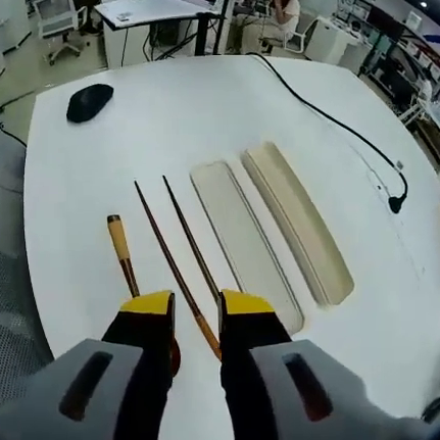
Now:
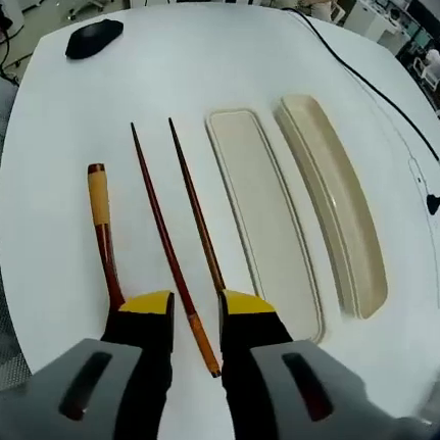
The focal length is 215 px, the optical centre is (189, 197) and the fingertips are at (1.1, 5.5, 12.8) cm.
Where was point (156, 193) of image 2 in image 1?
[162, 235]
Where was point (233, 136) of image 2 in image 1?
[212, 185]
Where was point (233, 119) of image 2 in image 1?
[211, 171]
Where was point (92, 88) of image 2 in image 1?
[96, 151]
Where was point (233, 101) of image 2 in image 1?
[209, 155]
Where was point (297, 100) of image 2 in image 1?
[260, 148]
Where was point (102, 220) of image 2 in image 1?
[124, 256]
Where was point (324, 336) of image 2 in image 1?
[304, 324]
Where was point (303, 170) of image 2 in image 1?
[270, 206]
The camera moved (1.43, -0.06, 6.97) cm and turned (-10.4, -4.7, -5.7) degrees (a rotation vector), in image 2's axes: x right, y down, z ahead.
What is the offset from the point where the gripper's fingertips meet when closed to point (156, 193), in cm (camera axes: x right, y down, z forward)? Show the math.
Same point in image 1: (162, 235)
Lens distortion: small
Corrected for the turn = (162, 235) rotated by (10.4, 4.7, 5.7) degrees = (178, 194)
Shift in x = 178 - 156 = 22 px
Pixels from centre = 178 - 189 = -11 px
Depth = (focal length * move right - pixels from centre * move ahead) / shift = (215 * 1.43 - (-11) * 6.97) / 22 = (307.45 - (-76.67)) / 22 = 384.12 / 22 = 17.5 cm
Right of the camera = (x - centre x) * depth / focal length = (156 - 189) * 17.5 / 215 = -2.7 cm
Down from the camera = (y - centre y) * depth / focal length = (193 - 197) * 17.5 / 215 = -0.3 cm
From the fingertips = (right, down, depth) - fingertips = (-2.7, -0.3, 17.5) - (1.1, 5.5, 12.8) = (-3.8, -5.8, 4.7) cm
Would closing now pinch that exact spot? no
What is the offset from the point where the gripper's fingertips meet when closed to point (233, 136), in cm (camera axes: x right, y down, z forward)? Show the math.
Same point in image 1: (212, 185)
Lens distortion: too large to triangulate
Depth ~ 20.9 cm
Right of the camera ~ 4.4 cm
Down from the camera ~ -6.3 cm
From the fingertips = (right, down, depth) - fingertips = (4.4, -6.3, 20.9) - (1.1, 5.5, 12.8) = (3.3, -11.8, 8.1) cm
Would closing now pinch that exact spot? no
